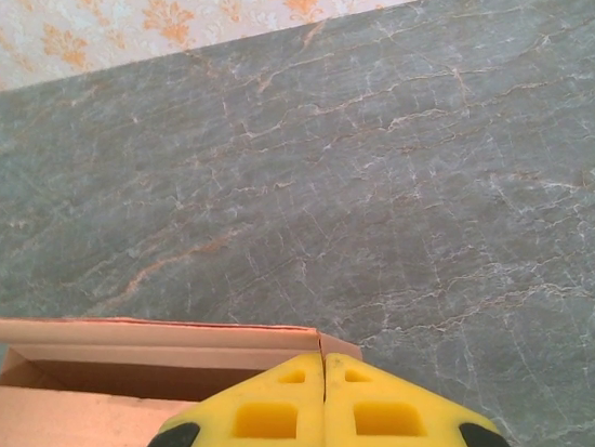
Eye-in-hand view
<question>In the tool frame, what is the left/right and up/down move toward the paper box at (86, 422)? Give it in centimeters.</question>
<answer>left by 7.6 cm and down by 4.3 cm</answer>
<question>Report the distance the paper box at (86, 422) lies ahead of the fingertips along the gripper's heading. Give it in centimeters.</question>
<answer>~2.2 cm</answer>
